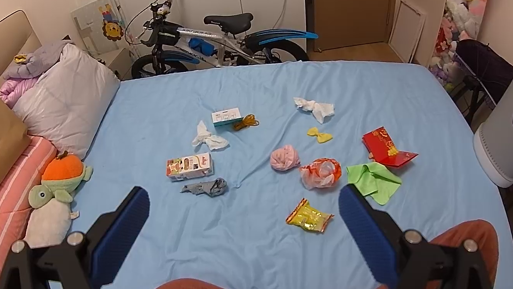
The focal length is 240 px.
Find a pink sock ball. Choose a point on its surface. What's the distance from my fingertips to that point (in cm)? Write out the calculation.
Where the fingertips would meet: pixel (243, 184), depth ~ 13.1 cm
Pink sock ball: pixel (283, 158), depth ~ 55.8 cm
Ahead = object depth - fingertip depth = 55.8 - 13.1 = 42.7 cm
Right of the fingertips ~ 9.7 cm
Down from the fingertips ~ 5.1 cm
Distance = sqrt(ahead**2 + right**2 + down**2) = sqrt(42.7**2 + 9.7**2 + 5.1**2) = 44.1 cm
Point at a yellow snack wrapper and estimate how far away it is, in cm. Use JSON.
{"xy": [308, 215], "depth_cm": 45.6}
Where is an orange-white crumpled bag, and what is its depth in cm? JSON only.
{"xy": [320, 173], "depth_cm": 50.5}
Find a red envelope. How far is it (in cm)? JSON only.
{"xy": [387, 149], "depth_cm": 55.2}
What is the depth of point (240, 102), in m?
0.785
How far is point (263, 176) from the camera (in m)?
0.570
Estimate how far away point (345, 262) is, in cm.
38.8
